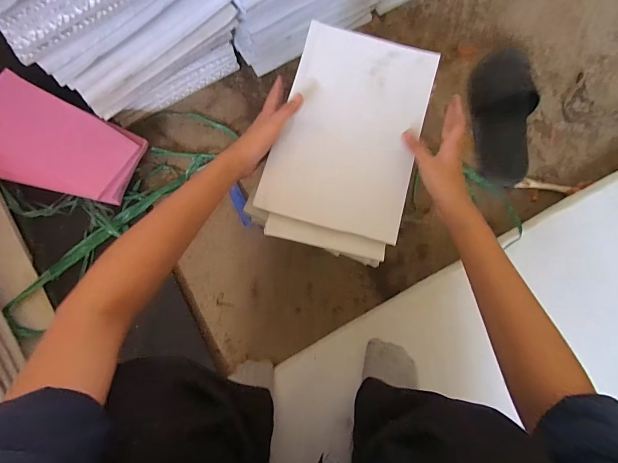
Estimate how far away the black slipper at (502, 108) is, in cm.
66.5
